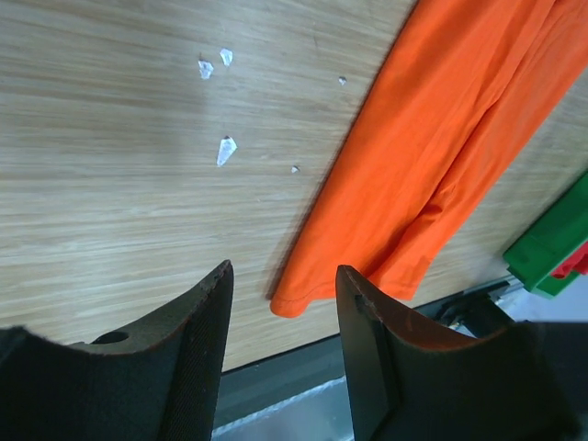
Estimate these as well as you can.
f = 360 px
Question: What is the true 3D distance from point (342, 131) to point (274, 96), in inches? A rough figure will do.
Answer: Close to 2 inches.

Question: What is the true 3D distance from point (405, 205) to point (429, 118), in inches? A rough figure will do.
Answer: Close to 3 inches.

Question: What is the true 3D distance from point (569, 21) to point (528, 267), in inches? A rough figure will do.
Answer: Close to 14 inches.

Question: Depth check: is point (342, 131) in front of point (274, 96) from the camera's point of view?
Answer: nope

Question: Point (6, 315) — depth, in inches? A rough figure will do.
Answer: Roughly 7 inches from the viewpoint.

